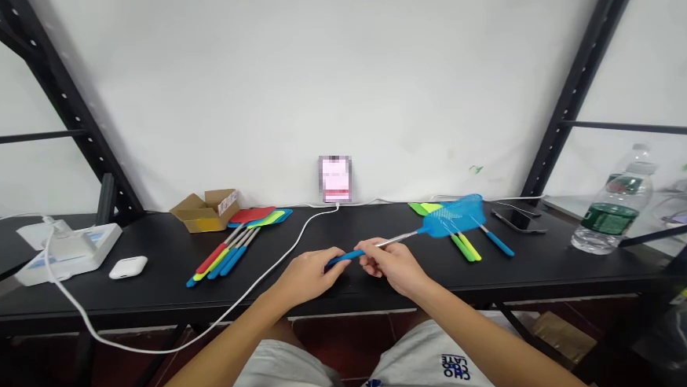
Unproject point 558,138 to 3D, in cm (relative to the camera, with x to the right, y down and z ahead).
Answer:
(58.1, -19.5, 65.2)

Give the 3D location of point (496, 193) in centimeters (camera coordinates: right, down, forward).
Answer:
(47.5, -0.1, 75.4)

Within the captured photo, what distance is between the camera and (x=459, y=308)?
307 millimetres

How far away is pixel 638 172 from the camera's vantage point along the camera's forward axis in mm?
395

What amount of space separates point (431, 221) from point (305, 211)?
1.397 ft

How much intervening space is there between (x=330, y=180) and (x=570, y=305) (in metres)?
1.38

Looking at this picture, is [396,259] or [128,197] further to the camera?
[128,197]

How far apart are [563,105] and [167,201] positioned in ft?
3.72

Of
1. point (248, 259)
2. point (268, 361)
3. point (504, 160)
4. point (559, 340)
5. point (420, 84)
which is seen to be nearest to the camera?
point (268, 361)

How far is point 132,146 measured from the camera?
0.68 metres

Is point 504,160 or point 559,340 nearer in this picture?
point 504,160

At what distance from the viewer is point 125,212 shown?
712 mm

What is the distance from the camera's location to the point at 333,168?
698 millimetres

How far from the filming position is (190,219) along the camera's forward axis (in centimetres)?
58.7

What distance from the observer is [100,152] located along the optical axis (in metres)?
0.64

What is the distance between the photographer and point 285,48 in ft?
1.93

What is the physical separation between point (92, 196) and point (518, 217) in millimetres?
1351

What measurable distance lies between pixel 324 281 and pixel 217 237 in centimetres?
36.2

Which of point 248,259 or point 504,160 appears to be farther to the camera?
point 504,160

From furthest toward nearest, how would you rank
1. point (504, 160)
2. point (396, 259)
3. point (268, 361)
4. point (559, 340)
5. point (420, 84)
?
point (559, 340)
point (504, 160)
point (420, 84)
point (268, 361)
point (396, 259)

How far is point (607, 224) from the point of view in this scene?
43.0cm

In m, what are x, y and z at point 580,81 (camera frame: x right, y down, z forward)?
(0.565, -0.351, 0.574)

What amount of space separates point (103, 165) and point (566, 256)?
1098 millimetres
